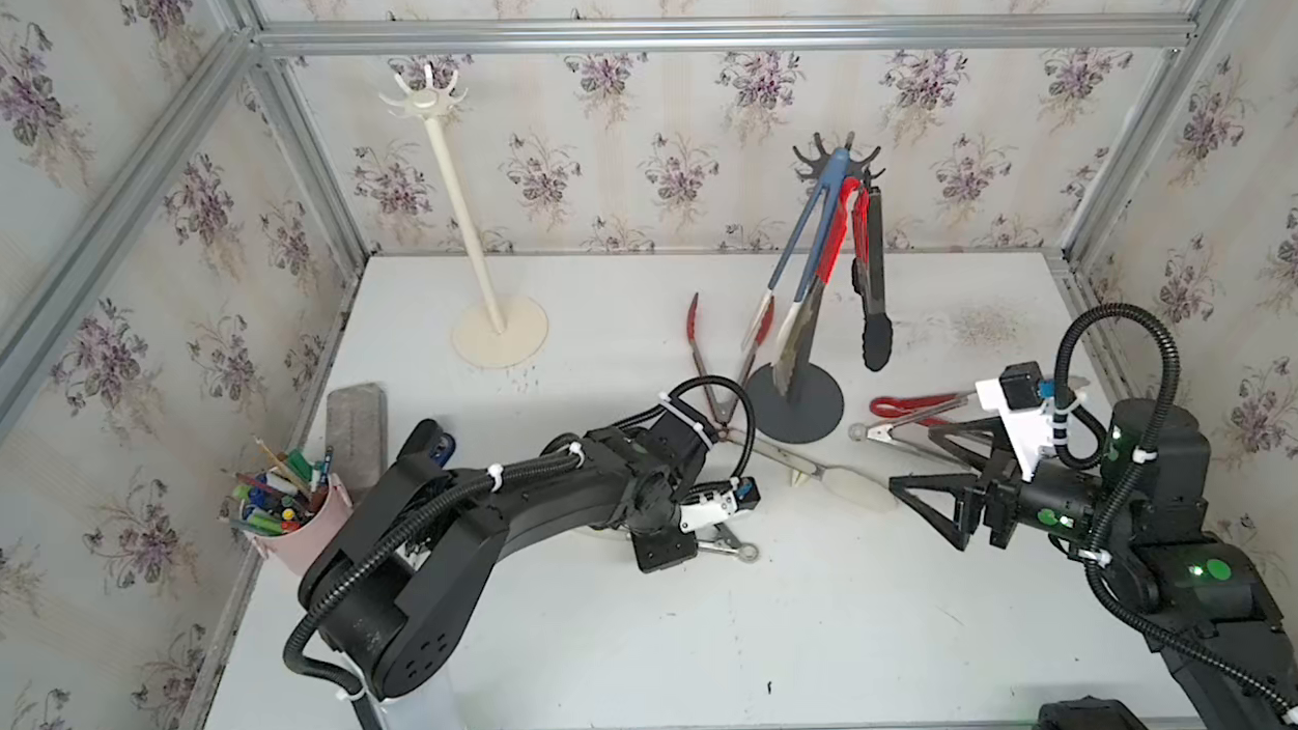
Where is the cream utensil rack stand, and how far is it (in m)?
(496, 333), 1.120 m
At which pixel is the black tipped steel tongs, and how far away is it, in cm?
(870, 276), 80.4 cm
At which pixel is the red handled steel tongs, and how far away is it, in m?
(802, 317), 0.842 m
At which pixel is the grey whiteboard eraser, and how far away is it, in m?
(357, 429), 0.983 m
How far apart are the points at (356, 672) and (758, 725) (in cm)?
46.9
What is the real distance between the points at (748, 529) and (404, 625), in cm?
52.1
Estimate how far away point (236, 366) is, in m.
0.96
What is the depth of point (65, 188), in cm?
69.9
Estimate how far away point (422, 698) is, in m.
0.54
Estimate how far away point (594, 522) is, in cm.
62.6
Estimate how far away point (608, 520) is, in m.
0.64
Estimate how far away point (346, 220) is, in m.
1.19
